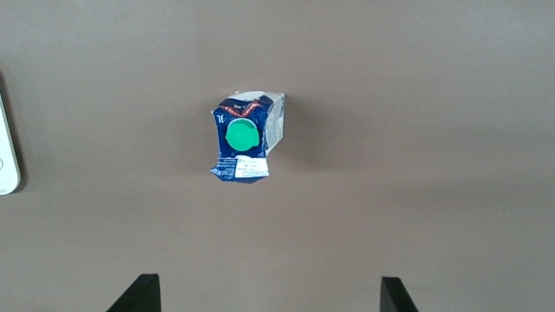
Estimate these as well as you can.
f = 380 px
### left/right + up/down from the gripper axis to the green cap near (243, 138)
left 4.4 centimeters; up 4.5 centimeters

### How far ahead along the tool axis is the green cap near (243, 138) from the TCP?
23.2 centimeters

